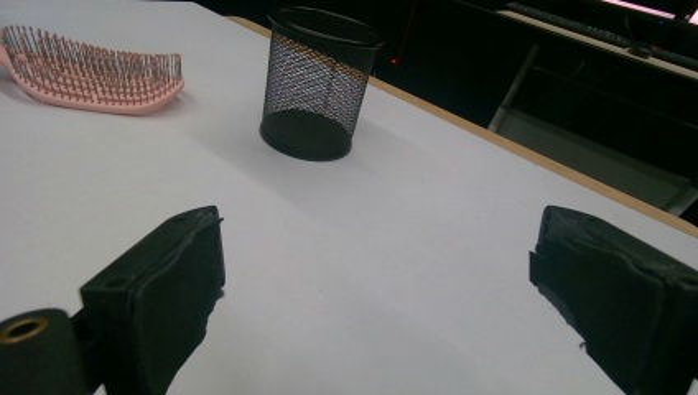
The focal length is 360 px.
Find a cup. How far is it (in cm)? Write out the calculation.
Position in the image: (318, 84)
Edge pixels: (268, 73), (362, 96)
Size in the image = √((362 − 268)² + (96 − 73)²) = 97 px
Physical size ≈ 7.4 cm
Distance from the camera = focal length × physical size ÷ size in the image = 360 × 7.4 ÷ 97 = 27.5 cm
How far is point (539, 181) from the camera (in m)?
0.370
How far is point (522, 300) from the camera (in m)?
0.223
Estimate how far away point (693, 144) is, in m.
1.334
